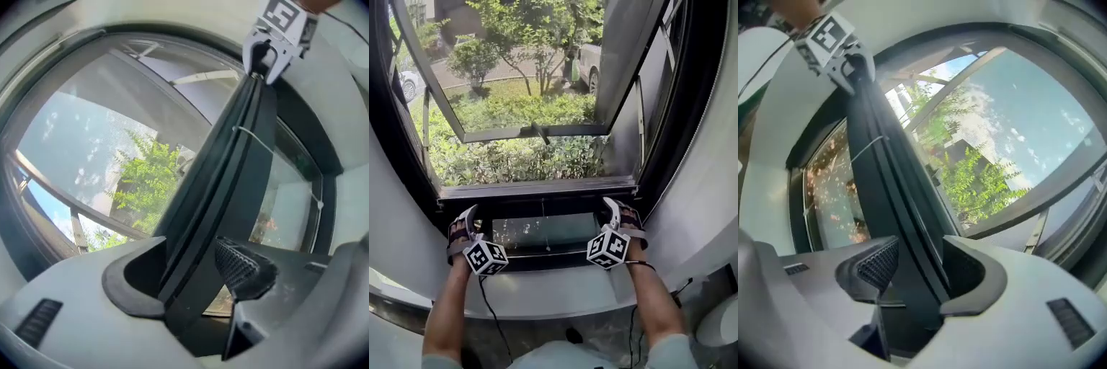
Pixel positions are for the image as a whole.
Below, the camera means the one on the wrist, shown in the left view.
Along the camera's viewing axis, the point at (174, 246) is 120 millimetres out.
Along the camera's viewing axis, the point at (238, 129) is 159 millimetres out.
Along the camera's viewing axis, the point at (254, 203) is 154 millimetres out.
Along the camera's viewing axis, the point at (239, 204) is 148 millimetres out.
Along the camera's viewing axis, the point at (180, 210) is 126 millimetres out.
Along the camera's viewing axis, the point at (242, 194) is 151 millimetres out.
